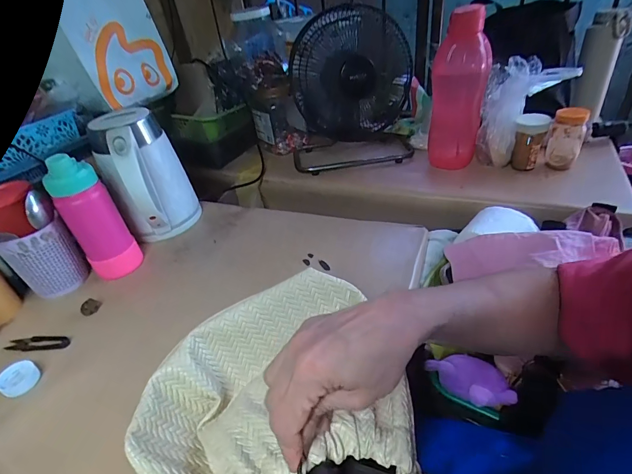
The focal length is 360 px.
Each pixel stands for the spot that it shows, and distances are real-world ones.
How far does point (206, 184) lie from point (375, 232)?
53.2cm

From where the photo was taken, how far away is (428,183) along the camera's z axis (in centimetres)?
80.1

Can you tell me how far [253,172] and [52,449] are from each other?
669 mm

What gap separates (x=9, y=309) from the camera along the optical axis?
22.69 inches

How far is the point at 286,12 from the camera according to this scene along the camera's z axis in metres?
1.29

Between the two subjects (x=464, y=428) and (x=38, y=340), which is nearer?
(x=464, y=428)

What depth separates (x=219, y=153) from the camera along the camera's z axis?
0.92m

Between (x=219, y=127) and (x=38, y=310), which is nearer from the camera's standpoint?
(x=38, y=310)

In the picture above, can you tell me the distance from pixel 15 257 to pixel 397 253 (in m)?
0.59

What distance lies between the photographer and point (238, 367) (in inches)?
15.15

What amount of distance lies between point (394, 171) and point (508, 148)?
240 mm

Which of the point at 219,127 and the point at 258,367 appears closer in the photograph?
the point at 258,367

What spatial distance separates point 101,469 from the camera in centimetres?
39.5

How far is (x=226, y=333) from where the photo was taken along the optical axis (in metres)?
0.38

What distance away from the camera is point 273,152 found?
1012 millimetres

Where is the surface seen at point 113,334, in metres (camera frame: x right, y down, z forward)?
(-0.297, 0.143, 0.533)

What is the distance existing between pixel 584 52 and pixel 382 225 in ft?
2.31

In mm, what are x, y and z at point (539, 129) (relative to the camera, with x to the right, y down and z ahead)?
(467, -225, 762)

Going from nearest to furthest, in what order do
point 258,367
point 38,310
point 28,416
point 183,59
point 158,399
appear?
point 158,399, point 258,367, point 28,416, point 38,310, point 183,59

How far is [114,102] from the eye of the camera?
0.71 meters

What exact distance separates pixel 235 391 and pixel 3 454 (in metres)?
0.26

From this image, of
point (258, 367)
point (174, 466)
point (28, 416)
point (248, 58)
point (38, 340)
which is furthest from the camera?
point (248, 58)

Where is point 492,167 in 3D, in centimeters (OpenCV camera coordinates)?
(38.4, -15.1, 79.4)
